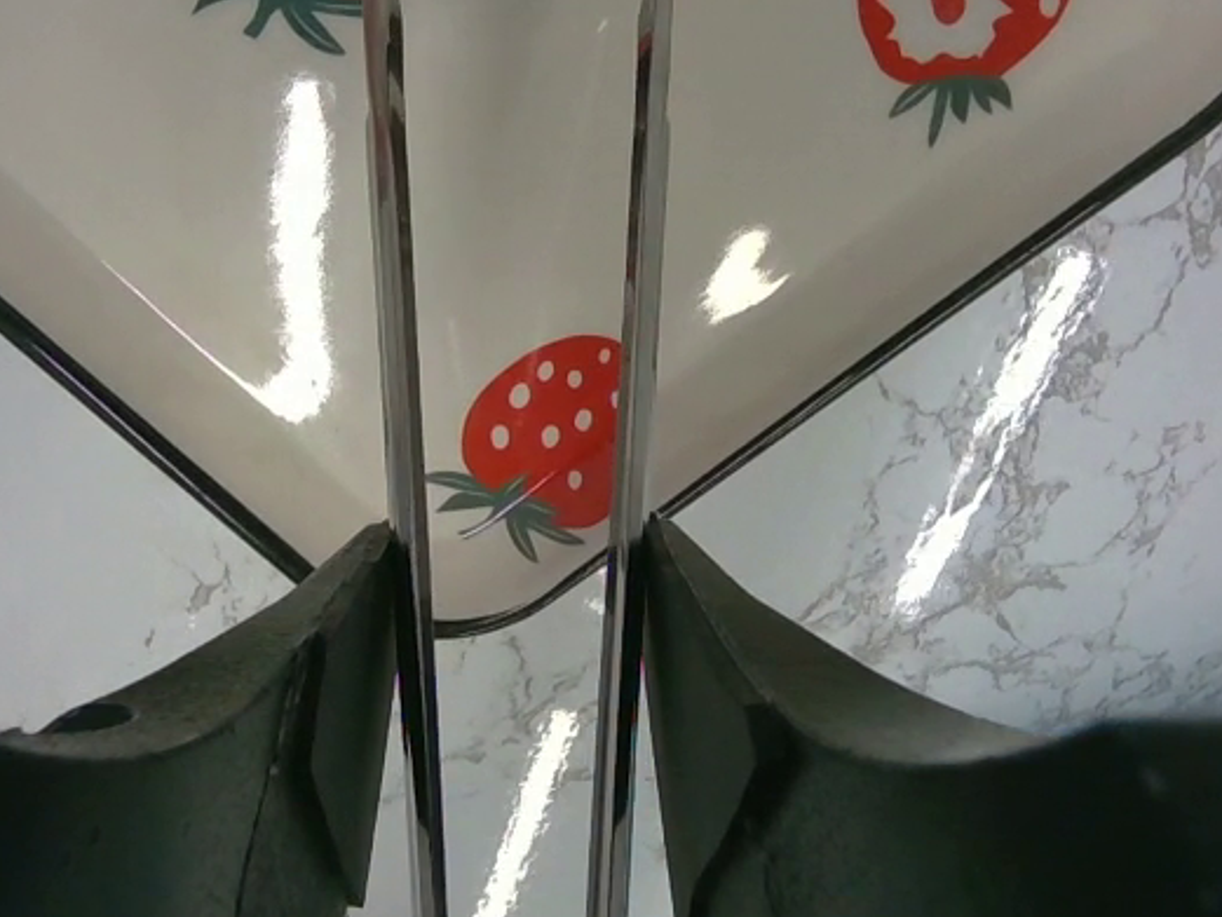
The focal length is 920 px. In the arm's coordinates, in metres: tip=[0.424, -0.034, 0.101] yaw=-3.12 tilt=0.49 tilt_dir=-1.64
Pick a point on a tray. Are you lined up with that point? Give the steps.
Tray: at (78, 80)
Going straight down, the gripper lands at: (504, 378)
Gap right in the picture ~ -0.089 m
Gap up in the picture ~ 0.070 m
Picture right, in the arm's axes = (cos(yaw), sin(yaw)) = (cos(-3.12), sin(-3.12)) = (-1.000, -0.022)
Picture up, in the arm's axes = (-sin(yaw), cos(yaw)) = (0.022, -1.000)
Move = gap right * picture right + gap up * picture up = -0.089 * (-1.000, -0.022) + 0.070 * (0.022, -1.000) = (0.091, -0.068) m
Goal = tip + move = (0.424, -0.034) + (0.091, -0.068) = (0.515, -0.102) m
Distance to move = sqrt(0.091**2 + (-0.068)**2) = 0.114 m
Lined up (within 0.02 m)? 0.114 >= 0.02, so no
